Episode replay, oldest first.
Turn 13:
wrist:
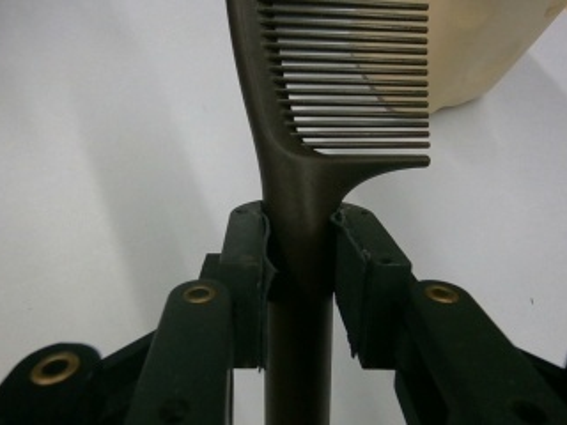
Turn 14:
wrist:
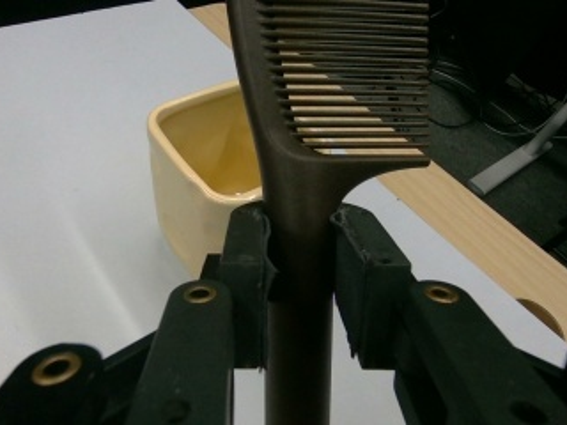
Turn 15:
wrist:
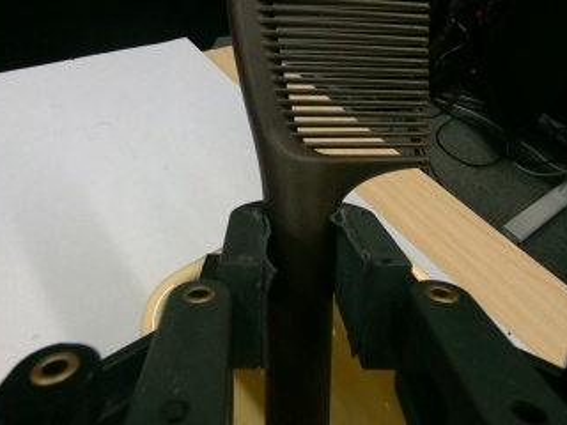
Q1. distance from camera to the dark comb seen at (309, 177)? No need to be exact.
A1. Approximately 92 millimeters

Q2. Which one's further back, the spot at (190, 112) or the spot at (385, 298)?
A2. The spot at (190, 112)

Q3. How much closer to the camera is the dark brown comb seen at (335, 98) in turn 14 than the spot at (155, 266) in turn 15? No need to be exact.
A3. 135 millimeters

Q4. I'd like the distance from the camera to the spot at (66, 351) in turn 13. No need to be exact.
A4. Approximately 59 millimeters

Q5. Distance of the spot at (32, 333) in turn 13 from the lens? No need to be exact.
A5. Approximately 175 millimeters

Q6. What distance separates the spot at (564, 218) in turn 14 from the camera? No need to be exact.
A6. Approximately 1307 millimeters

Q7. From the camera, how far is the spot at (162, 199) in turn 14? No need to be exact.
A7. Approximately 229 millimeters

